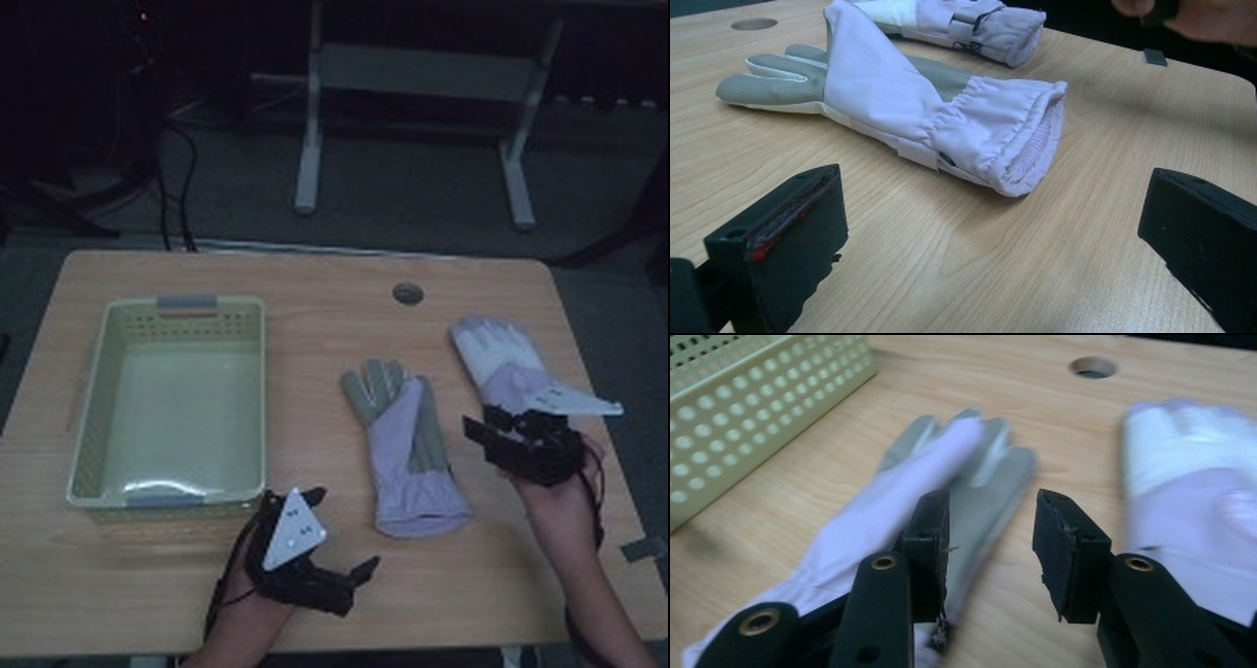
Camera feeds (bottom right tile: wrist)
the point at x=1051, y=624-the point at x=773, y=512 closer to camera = The point at x=1051, y=624.
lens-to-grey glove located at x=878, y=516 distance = 6.8in.
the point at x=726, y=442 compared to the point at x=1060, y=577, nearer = The point at x=1060, y=577.
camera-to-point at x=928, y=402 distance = 12.5in.
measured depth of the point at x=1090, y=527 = 3.1in.
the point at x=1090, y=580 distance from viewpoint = 2.9in.
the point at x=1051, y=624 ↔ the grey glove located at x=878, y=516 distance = 4.5in.
